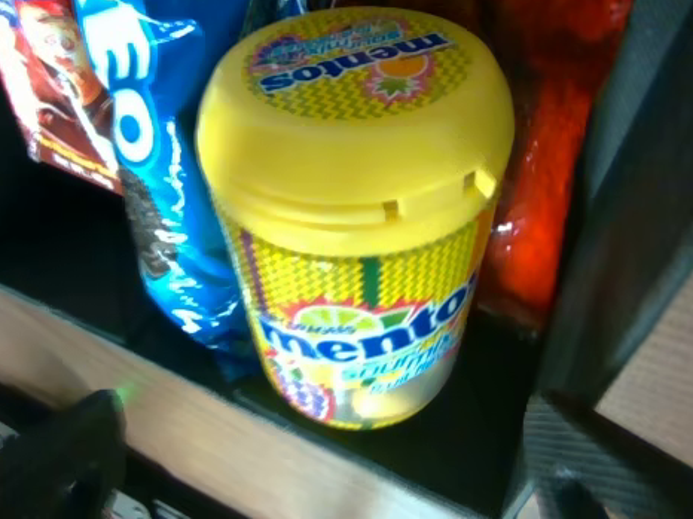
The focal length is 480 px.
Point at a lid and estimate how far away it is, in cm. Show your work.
Location: (356, 115)
Endpoints: (197, 140), (510, 103)
Span in the image = √((510 - 197)² + (140 - 103)²) = 315 px
Actual span ≈ 5.1 cm
Depth = focal length · actual span / span in the image = 480 · 5.1 / 315 = 7.8 cm
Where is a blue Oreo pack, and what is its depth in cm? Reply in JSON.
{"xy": [161, 28], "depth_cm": 8.8}
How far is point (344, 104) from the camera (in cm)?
7.2
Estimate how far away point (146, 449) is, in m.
0.400
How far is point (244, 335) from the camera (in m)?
0.140
